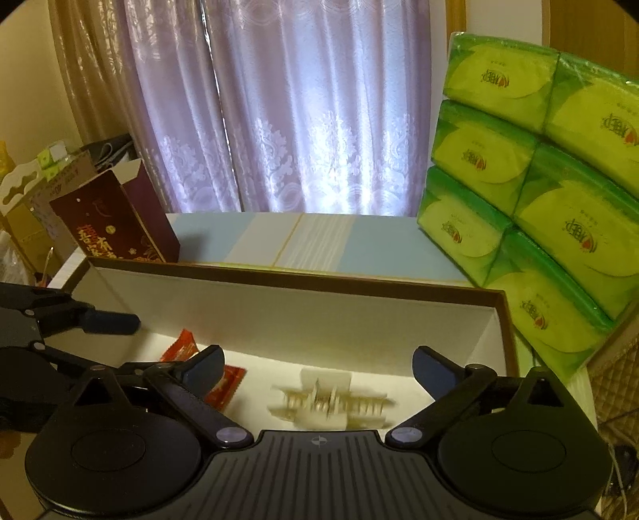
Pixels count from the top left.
<question>Between the spot at pixel [493, 304] and the spot at pixel [482, 385], what's the distance?
Options: 2.3 cm | 9.1 cm | 4.5 cm | 1.1 cm</question>
<answer>9.1 cm</answer>
<question>Tell me the distance between the spot at pixel [467, 399] and the spot at pixel [187, 324].
Options: 24.5 cm | 46.3 cm</question>
<answer>24.5 cm</answer>
<question>Let me check the distance from the spot at pixel [289, 425] to the spot at pixel [431, 312].
Options: 24.9 cm | 14.4 cm</question>
<answer>14.4 cm</answer>
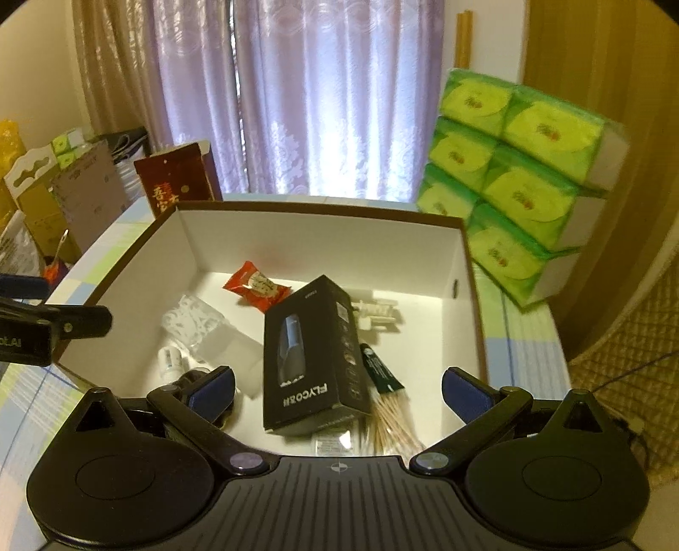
<question>Between the spot at pixel [238, 68] and the spot at pixel [66, 266], what's the distance?
Options: 104.8 cm | 69.2 cm | 30.2 cm | 45.7 cm</question>
<answer>104.8 cm</answer>
<question>Tell me the distance between the spot at pixel [508, 47] and the spot at pixel [259, 180].
Options: 36.0 cm | 125.6 cm | 67.2 cm | 19.2 cm</question>
<answer>125.6 cm</answer>
<question>Let me check the distance from the spot at pixel [170, 215] to the spot at pixel [116, 248].
Options: 7.8 cm | 13.9 cm | 24.6 cm</question>
<answer>24.6 cm</answer>
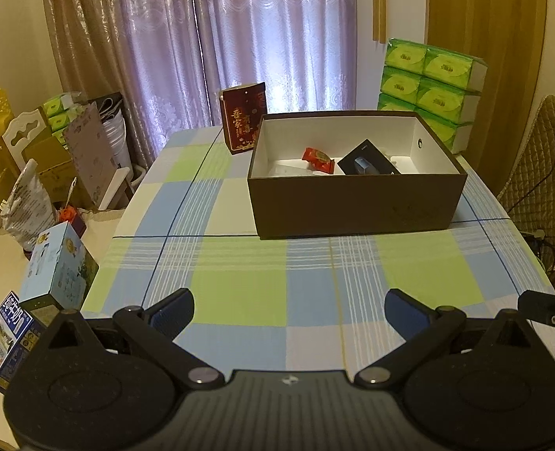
<question>Between the spot at pixel [168, 109] and the spot at pixel [207, 245], what's the distance?
Options: 140.6 cm | 227.7 cm</question>
<answer>140.6 cm</answer>
<question>Tell me the distance between the spot at pixel [441, 169] and the spot at pixel [460, 90].
Options: 23.8 cm | 13.3 cm | 7.5 cm | 4.2 cm</question>
<answer>23.8 cm</answer>
<question>Let me check the distance from the spot at pixel [211, 216] to the spot at pixel [475, 263].
Options: 83.2 cm | 47.6 cm</question>
<answer>47.6 cm</answer>
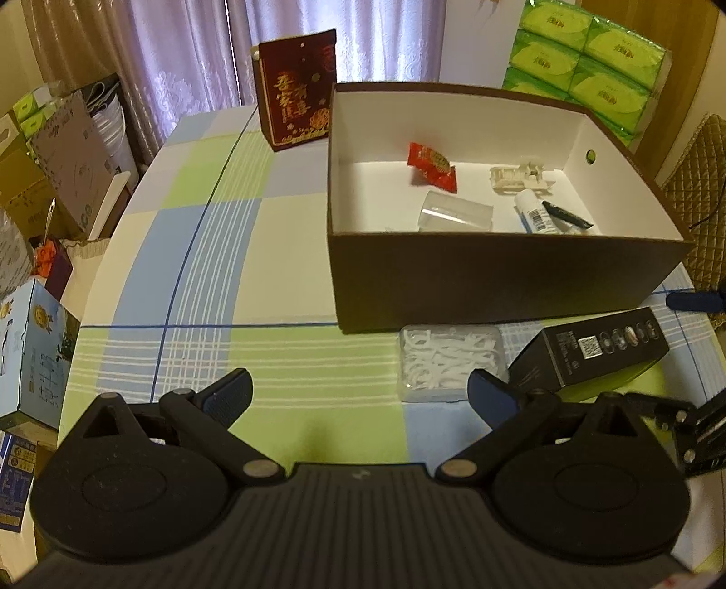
<question>Between the spot at pixel [361, 402] and the spot at pixel [499, 403], what's the distance?
Options: 16.4 cm | 30.8 cm</question>
<answer>16.4 cm</answer>
<question>Tell me the distance between the spot at pixel [577, 437] and the spot at pixel [147, 191].
Options: 18.1 cm | 30.8 cm | 89.3 cm | 52.4 cm</question>
<answer>52.4 cm</answer>
<question>Let me check the distance from the spot at pixel [360, 459] to the spot at pixel [420, 131].
Options: 36.2 cm | 145.7 cm | 72.7 cm | 292.2 cm</question>
<answer>36.2 cm</answer>
